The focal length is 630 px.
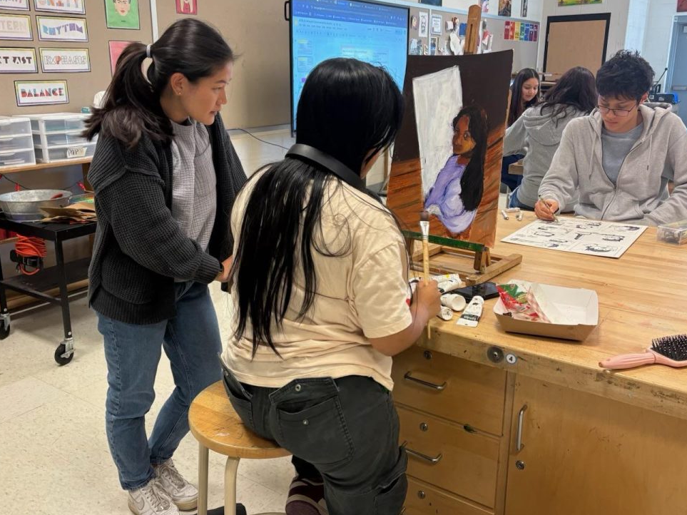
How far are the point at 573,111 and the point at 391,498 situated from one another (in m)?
2.72

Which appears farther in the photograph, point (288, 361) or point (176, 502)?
point (176, 502)

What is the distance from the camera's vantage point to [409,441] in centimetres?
161

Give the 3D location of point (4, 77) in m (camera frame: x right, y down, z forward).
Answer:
(-1.72, -0.91, 3.12)

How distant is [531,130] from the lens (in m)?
3.43

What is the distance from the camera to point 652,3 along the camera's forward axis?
29.7 feet

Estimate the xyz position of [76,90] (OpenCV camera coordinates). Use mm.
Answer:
(-1483, -929, 3437)

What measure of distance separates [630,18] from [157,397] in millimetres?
8309

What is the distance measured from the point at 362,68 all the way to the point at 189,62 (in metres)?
0.55

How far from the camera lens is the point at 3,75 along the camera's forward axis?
312cm

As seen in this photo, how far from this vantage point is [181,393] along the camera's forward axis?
1.82 meters

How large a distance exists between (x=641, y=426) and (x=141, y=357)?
118cm

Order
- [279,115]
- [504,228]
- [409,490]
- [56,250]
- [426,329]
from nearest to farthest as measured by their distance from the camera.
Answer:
[426,329], [409,490], [504,228], [56,250], [279,115]

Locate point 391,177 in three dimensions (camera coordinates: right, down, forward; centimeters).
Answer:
(13, -22, 170)

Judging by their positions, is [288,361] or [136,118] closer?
[288,361]

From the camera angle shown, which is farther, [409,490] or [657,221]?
[657,221]

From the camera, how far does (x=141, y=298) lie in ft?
5.09

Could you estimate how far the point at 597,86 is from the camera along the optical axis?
225 cm

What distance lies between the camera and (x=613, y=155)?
2.34 meters

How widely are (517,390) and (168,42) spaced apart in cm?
112

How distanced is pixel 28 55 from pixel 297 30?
1.89m

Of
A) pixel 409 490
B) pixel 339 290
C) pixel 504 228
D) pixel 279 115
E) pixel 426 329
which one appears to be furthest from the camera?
pixel 279 115

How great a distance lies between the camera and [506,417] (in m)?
1.43
